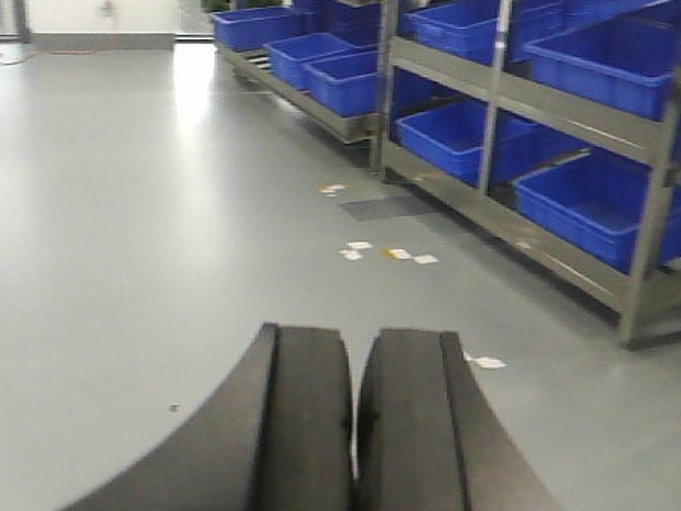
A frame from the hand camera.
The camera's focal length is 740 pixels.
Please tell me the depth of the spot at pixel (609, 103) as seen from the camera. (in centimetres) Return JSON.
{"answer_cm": 204}
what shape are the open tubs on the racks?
they're rectangular with open tops.
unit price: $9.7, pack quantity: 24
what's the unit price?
it's $9.7
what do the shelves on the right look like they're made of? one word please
metal
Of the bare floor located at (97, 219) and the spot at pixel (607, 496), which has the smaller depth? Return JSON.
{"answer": "spot at pixel (607, 496)"}
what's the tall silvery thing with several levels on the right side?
it's a metal storage rack.
